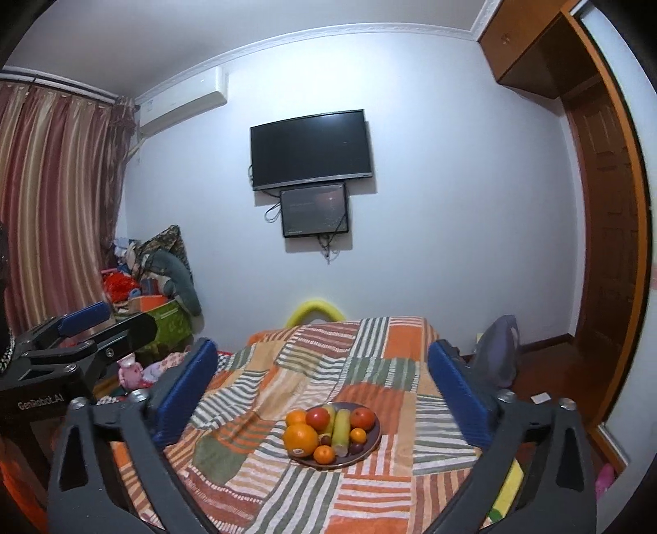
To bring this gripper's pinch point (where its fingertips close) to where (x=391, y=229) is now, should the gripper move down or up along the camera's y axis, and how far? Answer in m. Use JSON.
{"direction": "up", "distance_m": 0.292}

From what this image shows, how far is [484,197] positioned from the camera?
1.303 m

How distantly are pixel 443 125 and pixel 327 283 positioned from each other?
1.273m

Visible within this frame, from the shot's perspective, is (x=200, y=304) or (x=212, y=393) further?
(x=200, y=304)

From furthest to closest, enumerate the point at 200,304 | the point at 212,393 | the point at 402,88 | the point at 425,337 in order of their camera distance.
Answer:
the point at 200,304 > the point at 402,88 > the point at 425,337 > the point at 212,393

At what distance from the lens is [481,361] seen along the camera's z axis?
1252mm

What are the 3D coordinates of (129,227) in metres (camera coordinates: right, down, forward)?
(-1.699, -0.396, 1.754)

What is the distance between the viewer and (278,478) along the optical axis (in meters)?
0.327

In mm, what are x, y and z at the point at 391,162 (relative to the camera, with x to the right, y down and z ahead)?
(418, -657, 1372)

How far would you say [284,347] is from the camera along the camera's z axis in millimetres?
752

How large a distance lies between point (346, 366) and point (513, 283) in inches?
55.61

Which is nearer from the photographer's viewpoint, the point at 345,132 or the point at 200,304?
the point at 345,132

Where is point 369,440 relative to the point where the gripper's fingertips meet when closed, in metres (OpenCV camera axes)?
(0.091, 0.282, 0.271)

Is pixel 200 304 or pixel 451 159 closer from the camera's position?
pixel 451 159

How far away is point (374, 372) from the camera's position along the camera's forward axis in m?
0.630

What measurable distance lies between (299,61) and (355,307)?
175.2cm

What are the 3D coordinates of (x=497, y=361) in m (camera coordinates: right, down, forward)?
(1.044, 0.524, 1.164)

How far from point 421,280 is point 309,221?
2.485ft

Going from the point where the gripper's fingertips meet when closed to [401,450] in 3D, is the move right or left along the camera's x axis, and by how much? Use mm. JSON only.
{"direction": "right", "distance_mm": 144}

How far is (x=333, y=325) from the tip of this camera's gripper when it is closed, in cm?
76.3

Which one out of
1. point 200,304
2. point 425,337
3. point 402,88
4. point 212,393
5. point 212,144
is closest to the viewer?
point 212,393

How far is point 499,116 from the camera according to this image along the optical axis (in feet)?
3.828

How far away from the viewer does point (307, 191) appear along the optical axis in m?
1.403

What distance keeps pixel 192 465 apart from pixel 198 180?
68.46 inches

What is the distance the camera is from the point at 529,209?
1.249m

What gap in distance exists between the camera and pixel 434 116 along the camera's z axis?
126.7 cm

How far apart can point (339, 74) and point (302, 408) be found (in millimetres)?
1810
